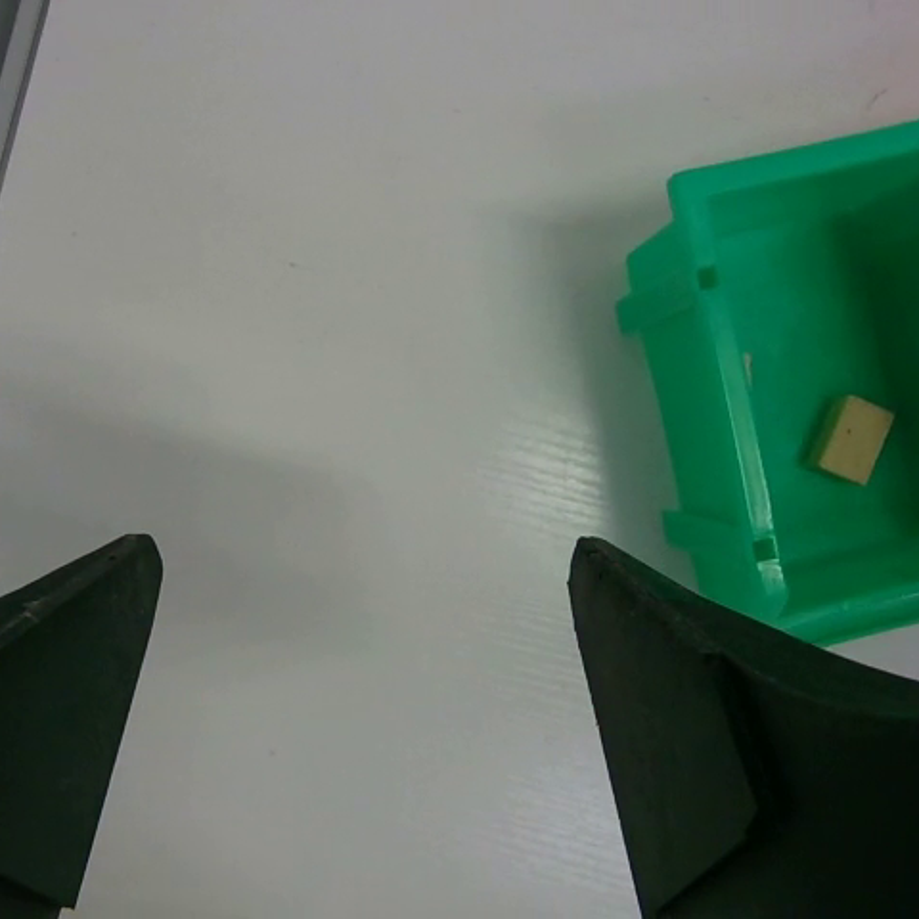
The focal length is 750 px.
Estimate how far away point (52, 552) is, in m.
0.308
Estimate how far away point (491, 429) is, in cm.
30.9
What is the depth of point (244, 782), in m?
0.308
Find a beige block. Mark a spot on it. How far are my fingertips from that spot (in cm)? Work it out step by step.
Where the fingertips would meet: at (360, 552), depth ≈ 14.9 cm
Beige block: at (851, 441), depth ≈ 29.3 cm
Ahead = object depth − fingertip depth = 29.3 − 14.9 = 14.4 cm
Right of the fingertips ≈ 18.8 cm
Down from the fingertips ≈ -2.8 cm
Total distance = √(ahead² + right² + down²) = √(14.4² + 18.8² + (-2.8)²) = 23.8 cm
